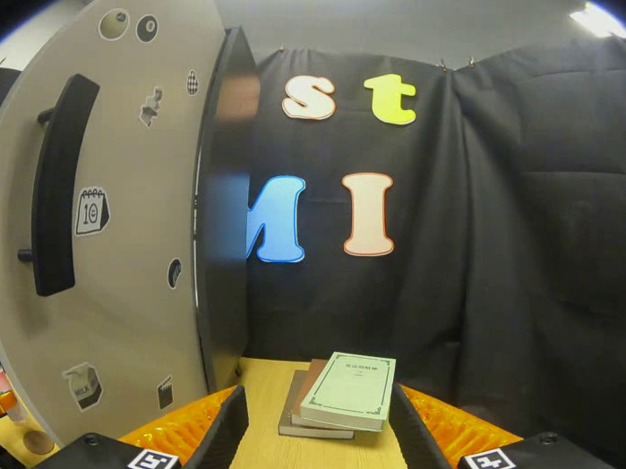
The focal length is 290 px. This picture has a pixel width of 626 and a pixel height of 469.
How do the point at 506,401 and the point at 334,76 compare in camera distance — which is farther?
the point at 334,76

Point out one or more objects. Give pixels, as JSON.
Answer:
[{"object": "cabinet door", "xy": [119, 229]}, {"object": "books", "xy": [339, 396]}]

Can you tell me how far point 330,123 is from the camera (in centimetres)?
84.2

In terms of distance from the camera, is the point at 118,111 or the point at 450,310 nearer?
the point at 118,111

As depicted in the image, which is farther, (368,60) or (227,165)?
(368,60)

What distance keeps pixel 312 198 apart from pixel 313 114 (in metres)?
0.323

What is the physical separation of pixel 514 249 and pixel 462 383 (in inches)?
18.25

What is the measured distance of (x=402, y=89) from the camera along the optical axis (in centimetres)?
87.1

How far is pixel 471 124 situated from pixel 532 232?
448mm

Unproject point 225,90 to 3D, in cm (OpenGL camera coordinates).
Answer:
(-14.4, 27.5, -40.6)

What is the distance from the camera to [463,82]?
81.2cm

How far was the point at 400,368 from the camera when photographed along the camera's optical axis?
0.758 m

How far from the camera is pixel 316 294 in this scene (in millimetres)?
791

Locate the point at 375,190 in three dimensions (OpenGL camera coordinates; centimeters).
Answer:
(18.3, 15.1, -82.2)

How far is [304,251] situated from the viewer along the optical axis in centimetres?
79.8

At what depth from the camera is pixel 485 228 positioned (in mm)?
688

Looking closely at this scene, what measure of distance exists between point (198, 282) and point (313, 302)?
459 mm

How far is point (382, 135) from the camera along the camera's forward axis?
84.4 centimetres
